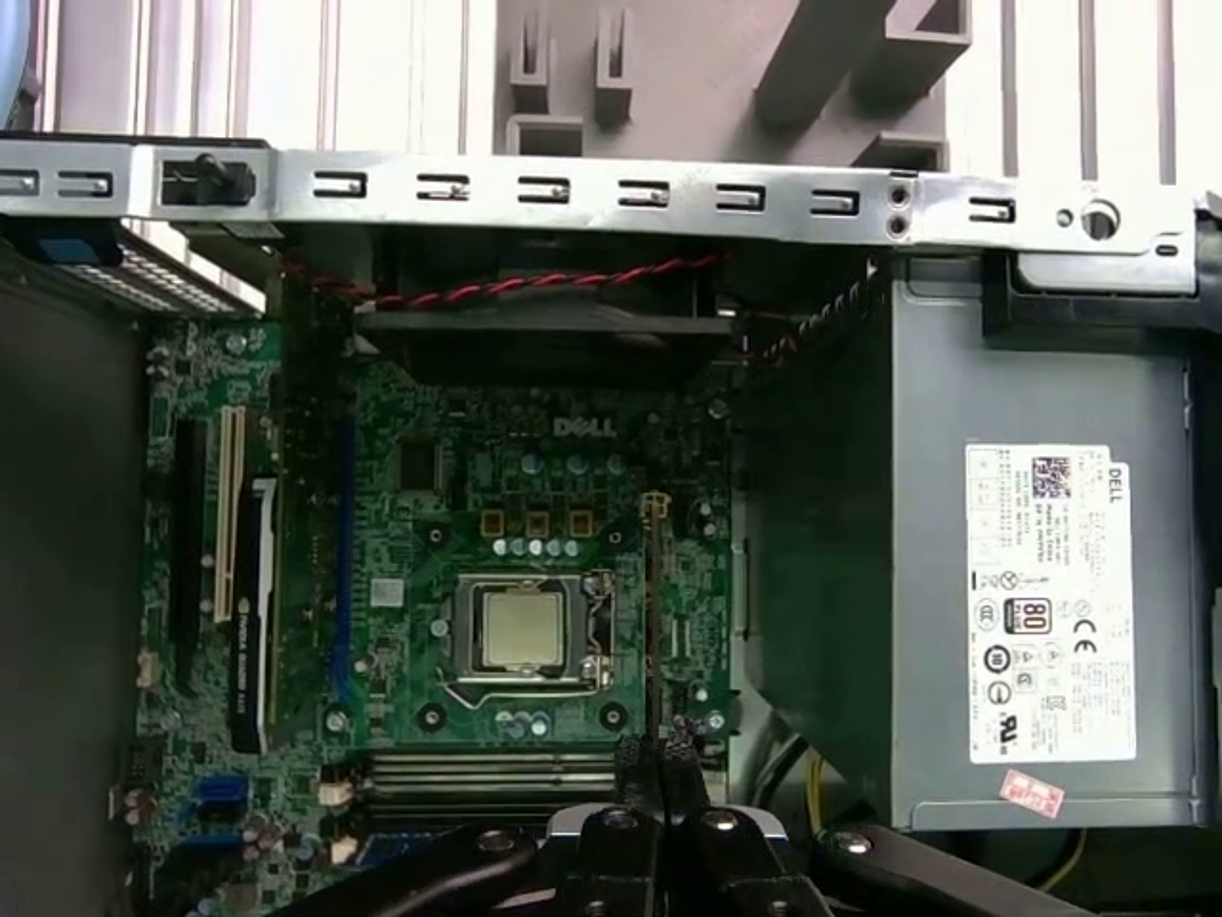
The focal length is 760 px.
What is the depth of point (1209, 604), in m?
0.18
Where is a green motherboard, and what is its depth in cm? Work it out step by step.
Pixel: (413, 583)
Endpoints: (144, 599), (727, 634)
Size in the image = √((727 − 144)² + (634 − 599)²) = 584 px
Physical size ≈ 24.2 cm
Depth = focal length × physical size / size in the image = 760 × 24.2 / 584 = 31.5 cm
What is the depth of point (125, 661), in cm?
29.9
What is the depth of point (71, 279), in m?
0.26
